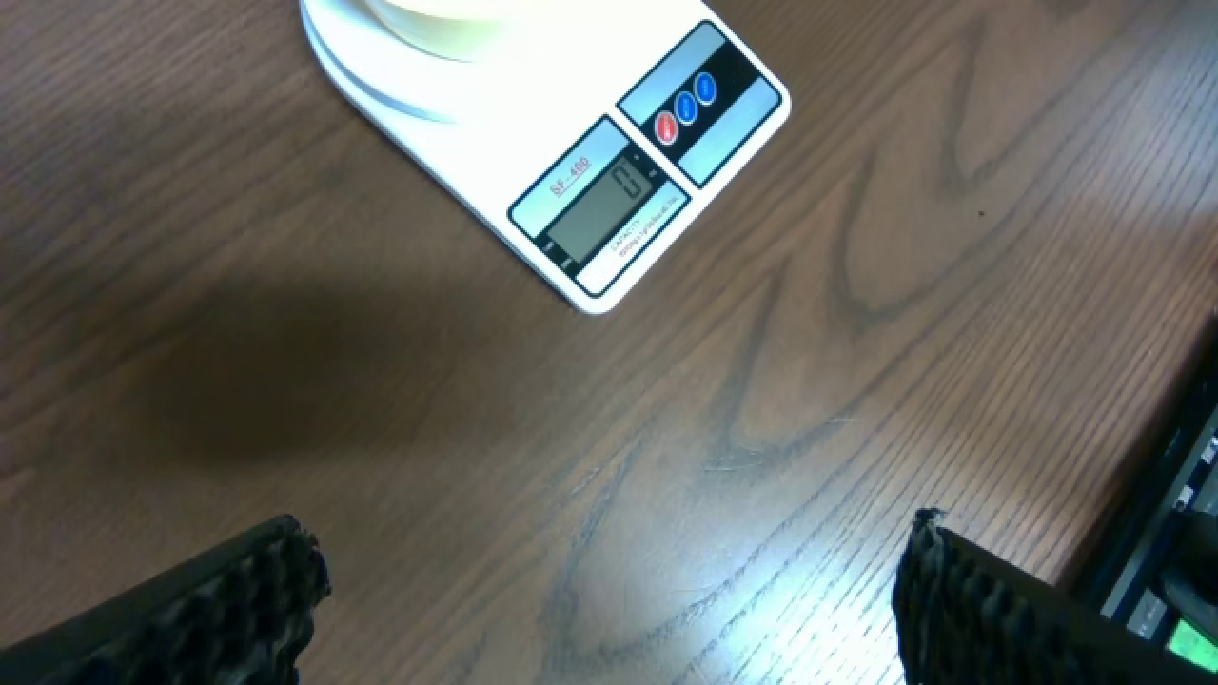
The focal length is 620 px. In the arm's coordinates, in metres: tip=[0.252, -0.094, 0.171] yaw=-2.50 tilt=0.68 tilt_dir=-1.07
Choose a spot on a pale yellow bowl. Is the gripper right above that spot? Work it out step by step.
Pale yellow bowl: at (453, 31)
Spot straight below the gripper: (564, 506)
Gap right in the image ~ -0.050 m
Gap up in the image ~ 0.176 m
Image right, in the arm's axes = (cos(yaw), sin(yaw)) = (cos(-2.50), sin(-2.50)) = (-0.801, -0.598)
Image up, in the arm's axes = (-sin(yaw), cos(yaw)) = (0.598, -0.801)
Move = gap right * image right + gap up * image up = -0.050 * (-0.801, -0.598) + 0.176 * (0.598, -0.801) = (0.145, -0.111) m
Goal = tip + move = (0.252, -0.094) + (0.145, -0.111) = (0.397, -0.205) m
Length of the move = sqrt(0.145**2 + (-0.111)**2) = 0.183 m
Lined up (within 0.02 m)? 0.183 >= 0.02, so no
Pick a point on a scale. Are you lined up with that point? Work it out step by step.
Scale: at (590, 132)
Spot straight below the gripper: (564, 506)
Gap right in the image ~ 0.006 m
Gap up in the image ~ 0.163 m
Image right, in the arm's axes = (cos(yaw), sin(yaw)) = (cos(-2.50), sin(-2.50)) = (-0.801, -0.598)
Image up, in the arm's axes = (-sin(yaw), cos(yaw)) = (0.598, -0.801)
Move = gap right * image right + gap up * image up = 0.006 * (-0.801, -0.598) + 0.163 * (0.598, -0.801) = (0.093, -0.134) m
Goal = tip + move = (0.252, -0.094) + (0.093, -0.134) = (0.345, -0.228) m
Length of the move = sqrt(0.093**2 + (-0.134)**2) = 0.163 m
Lined up (within 0.02 m)? 0.163 >= 0.02, so no
